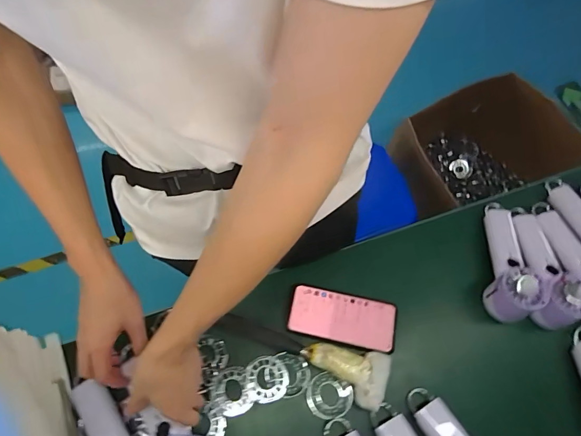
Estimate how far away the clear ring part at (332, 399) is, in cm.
51.6
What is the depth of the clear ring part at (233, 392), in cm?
51.0
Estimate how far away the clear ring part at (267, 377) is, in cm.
51.7
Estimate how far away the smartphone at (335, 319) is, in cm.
55.4
